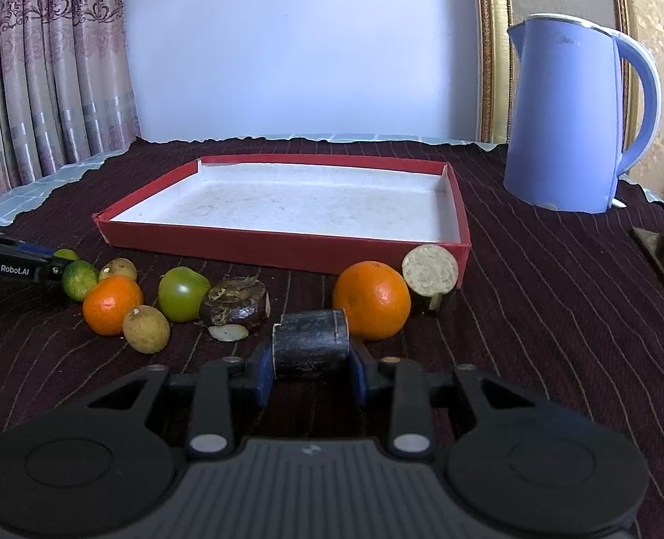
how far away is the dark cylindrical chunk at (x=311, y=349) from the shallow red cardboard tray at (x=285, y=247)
11.7 centimeters
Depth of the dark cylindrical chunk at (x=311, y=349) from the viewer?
12.8 centimeters
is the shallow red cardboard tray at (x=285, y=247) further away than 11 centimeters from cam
yes
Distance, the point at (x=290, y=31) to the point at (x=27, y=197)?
80.1 centimeters
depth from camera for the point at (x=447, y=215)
29.5 centimeters
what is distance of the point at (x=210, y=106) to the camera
100.4 centimeters
